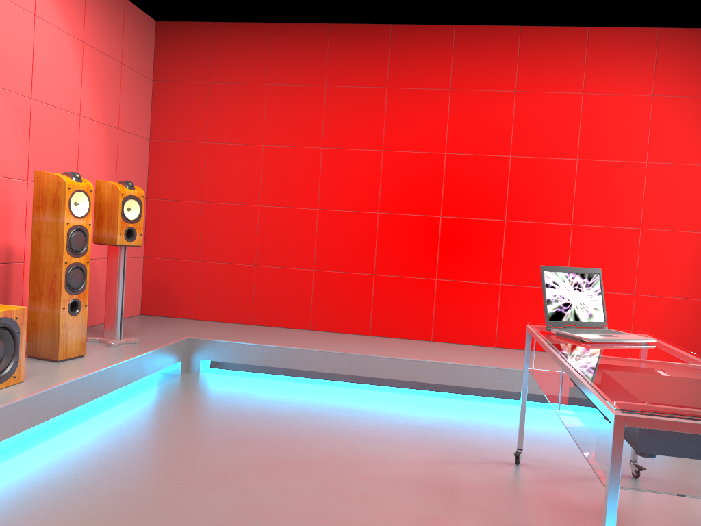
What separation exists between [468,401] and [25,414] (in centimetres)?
264

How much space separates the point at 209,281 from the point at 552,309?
3.24 m

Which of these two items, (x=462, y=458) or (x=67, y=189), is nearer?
(x=462, y=458)

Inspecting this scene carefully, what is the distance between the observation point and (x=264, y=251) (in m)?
5.05

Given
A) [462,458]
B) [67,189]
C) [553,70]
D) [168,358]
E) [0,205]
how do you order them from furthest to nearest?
[553,70], [168,358], [0,205], [67,189], [462,458]

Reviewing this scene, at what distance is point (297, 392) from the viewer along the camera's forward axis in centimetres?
399

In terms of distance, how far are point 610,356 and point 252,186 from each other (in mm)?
3533

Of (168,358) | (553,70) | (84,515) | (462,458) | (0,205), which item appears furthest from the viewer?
(553,70)

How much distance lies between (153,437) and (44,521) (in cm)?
90

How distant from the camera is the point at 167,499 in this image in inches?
91.1

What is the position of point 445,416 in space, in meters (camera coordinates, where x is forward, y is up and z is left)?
(3.66, -0.93, -0.57)

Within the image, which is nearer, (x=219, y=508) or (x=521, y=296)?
(x=219, y=508)

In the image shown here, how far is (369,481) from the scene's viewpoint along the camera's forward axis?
8.57 feet

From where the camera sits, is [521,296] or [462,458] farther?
[521,296]

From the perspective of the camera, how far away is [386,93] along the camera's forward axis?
15.9 ft

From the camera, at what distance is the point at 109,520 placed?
6.96 feet

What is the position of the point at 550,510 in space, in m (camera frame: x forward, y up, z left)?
(2.45, -1.00, -0.80)

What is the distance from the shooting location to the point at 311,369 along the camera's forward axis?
4198 mm

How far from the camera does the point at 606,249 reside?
463 cm

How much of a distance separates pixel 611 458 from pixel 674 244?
3.68 m

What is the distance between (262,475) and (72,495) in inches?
29.1

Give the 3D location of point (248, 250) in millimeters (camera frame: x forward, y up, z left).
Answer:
(5072, 106, 855)

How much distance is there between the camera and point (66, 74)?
4014 mm
